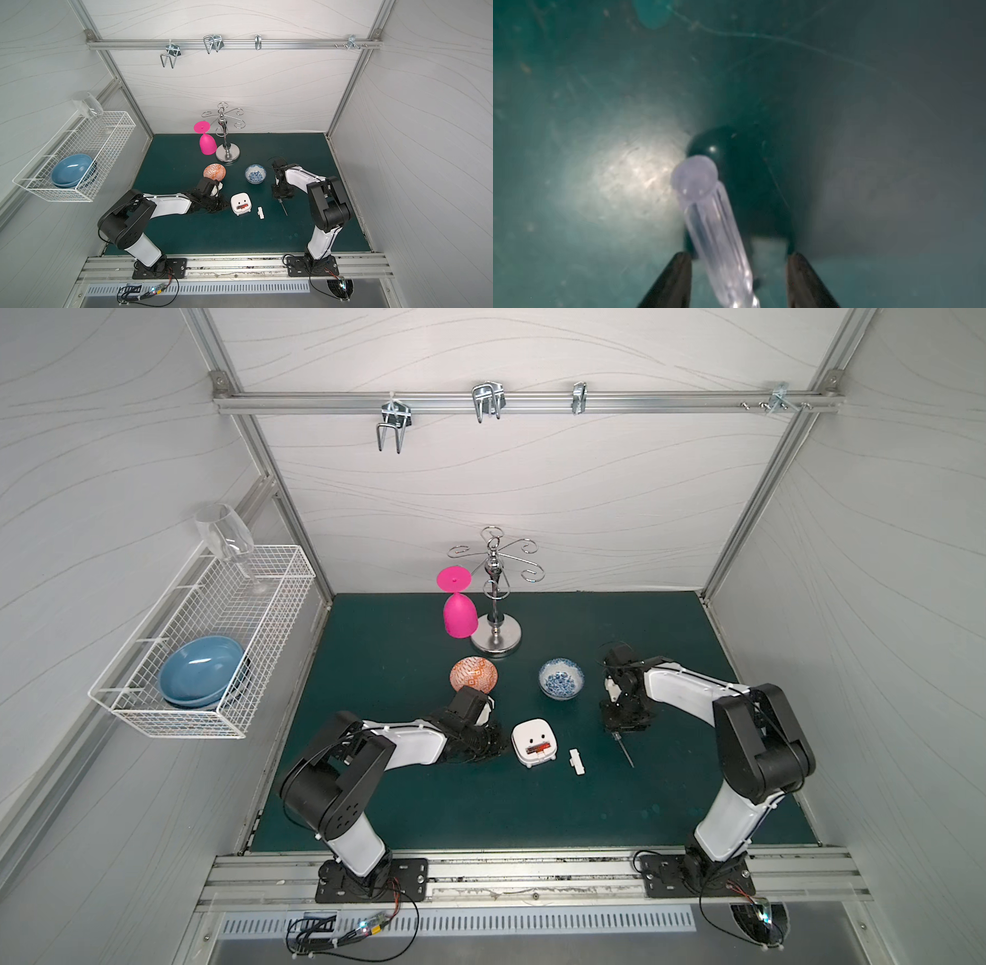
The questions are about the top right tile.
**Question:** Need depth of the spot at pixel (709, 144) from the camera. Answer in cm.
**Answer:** 8.2

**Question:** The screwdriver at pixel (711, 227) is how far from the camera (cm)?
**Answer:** 9.0

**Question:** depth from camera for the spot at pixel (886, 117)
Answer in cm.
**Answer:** 7.9

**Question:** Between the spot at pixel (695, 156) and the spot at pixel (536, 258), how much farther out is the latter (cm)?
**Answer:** 2.4

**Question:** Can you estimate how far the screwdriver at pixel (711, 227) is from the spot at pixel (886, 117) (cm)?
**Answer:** 7.4

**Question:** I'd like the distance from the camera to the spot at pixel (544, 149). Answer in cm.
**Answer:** 8.3

